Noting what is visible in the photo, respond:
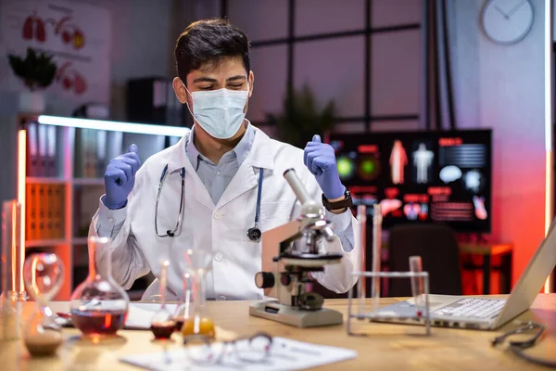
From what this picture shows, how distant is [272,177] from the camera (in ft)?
7.74

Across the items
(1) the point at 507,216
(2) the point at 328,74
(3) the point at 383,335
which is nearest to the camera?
(3) the point at 383,335

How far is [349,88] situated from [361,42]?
1.43 feet

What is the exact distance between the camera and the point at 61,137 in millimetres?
4984

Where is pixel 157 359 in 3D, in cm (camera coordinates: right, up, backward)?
(-20, -29, -111)

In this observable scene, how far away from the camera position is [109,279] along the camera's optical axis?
1.29 m

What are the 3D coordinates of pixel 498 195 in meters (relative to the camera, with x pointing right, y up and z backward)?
(1.74, -0.08, -5.27)

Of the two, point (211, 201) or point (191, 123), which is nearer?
point (211, 201)

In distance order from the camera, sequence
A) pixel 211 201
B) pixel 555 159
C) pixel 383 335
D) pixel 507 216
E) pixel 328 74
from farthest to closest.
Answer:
pixel 328 74, pixel 507 216, pixel 555 159, pixel 211 201, pixel 383 335

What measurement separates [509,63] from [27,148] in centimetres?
370

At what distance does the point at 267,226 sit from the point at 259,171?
200 millimetres

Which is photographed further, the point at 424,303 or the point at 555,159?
the point at 555,159

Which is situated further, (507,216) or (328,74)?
(328,74)

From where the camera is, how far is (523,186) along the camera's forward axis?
5.16 m

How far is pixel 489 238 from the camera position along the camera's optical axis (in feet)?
17.4

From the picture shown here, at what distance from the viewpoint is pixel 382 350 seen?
1.23 metres

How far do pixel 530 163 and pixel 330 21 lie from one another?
232 centimetres

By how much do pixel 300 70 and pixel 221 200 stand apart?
14.3 ft

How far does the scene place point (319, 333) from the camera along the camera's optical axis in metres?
1.37

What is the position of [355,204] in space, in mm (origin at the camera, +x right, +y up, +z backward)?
(615, -151, -5301)

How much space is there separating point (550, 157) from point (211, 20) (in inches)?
117

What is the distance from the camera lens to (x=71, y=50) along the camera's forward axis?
19.0ft

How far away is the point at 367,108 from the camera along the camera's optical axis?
603cm
